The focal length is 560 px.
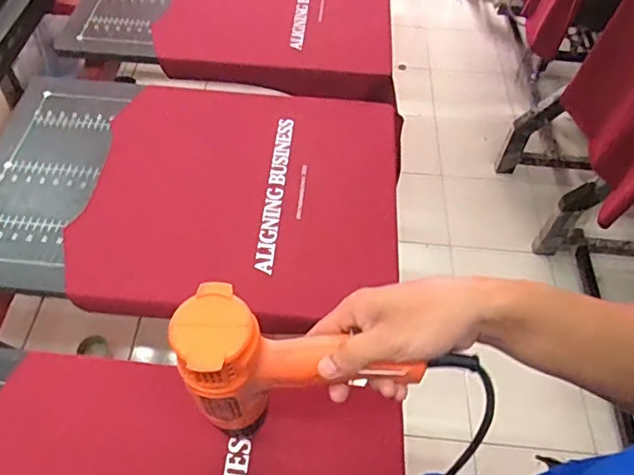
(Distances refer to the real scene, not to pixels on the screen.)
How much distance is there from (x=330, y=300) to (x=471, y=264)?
1.268m

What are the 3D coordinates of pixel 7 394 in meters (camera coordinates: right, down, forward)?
(-0.333, 0.168, 0.581)

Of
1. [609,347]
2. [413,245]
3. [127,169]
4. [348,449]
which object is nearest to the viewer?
[609,347]

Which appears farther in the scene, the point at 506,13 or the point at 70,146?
the point at 506,13

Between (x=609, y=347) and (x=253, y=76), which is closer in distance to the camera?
(x=609, y=347)

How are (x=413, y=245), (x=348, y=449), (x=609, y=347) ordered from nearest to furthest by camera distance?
(x=609, y=347), (x=348, y=449), (x=413, y=245)

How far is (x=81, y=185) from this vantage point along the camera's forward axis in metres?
0.778

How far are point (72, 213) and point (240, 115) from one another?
1.004 ft

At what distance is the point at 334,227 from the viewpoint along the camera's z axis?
2.525 ft

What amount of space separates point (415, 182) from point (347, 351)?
1.667 meters

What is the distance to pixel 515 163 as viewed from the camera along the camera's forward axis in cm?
208.9

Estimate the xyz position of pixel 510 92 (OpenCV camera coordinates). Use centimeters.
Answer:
(78.4, -58.8, 230.4)

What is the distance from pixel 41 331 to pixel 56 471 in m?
1.135

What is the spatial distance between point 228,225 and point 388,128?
0.303 metres

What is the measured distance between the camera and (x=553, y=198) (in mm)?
2155

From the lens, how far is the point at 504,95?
227.8cm

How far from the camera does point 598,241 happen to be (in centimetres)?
183.3

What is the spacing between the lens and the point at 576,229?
1778 mm

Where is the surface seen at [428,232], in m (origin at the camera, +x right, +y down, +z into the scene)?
(0.368, -0.018, 1.886)

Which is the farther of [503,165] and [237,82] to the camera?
[503,165]

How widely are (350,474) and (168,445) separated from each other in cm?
18.8

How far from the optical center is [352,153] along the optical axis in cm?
83.3

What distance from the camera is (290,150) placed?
84.0cm
